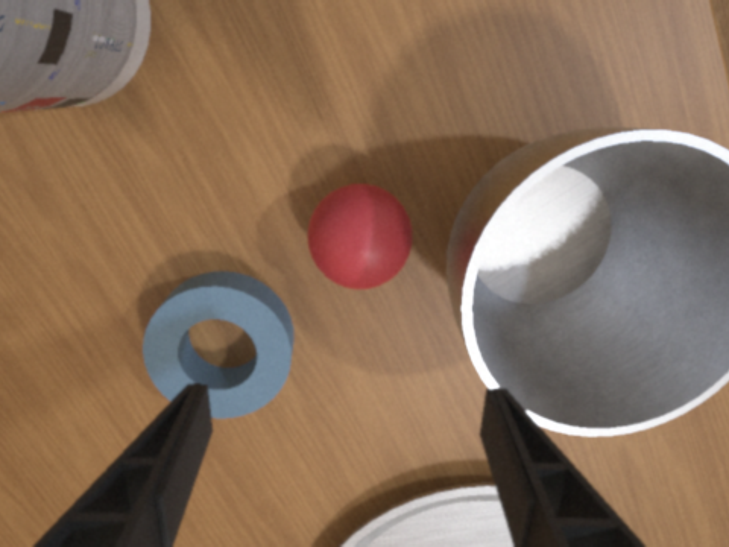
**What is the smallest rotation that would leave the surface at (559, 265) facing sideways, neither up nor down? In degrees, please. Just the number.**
90

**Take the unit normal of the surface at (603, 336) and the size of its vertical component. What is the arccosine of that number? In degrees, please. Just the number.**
74

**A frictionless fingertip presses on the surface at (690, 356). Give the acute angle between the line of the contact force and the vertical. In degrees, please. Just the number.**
88

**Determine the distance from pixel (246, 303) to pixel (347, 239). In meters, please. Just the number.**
0.054

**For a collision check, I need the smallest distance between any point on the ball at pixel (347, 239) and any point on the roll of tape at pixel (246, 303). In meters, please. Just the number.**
0.026

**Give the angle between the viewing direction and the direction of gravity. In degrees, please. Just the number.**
19

